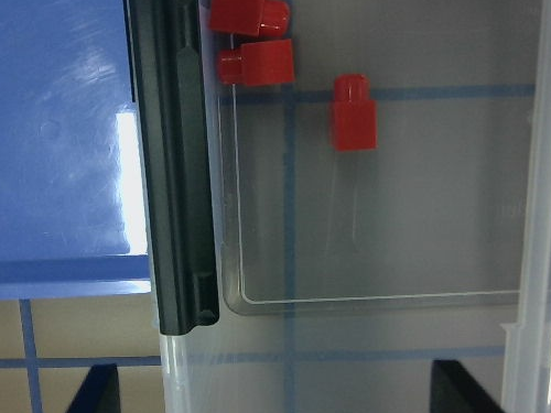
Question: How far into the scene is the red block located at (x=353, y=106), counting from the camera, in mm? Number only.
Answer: 394

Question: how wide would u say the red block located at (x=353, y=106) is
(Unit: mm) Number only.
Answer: 33

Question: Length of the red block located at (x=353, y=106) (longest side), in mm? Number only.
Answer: 59

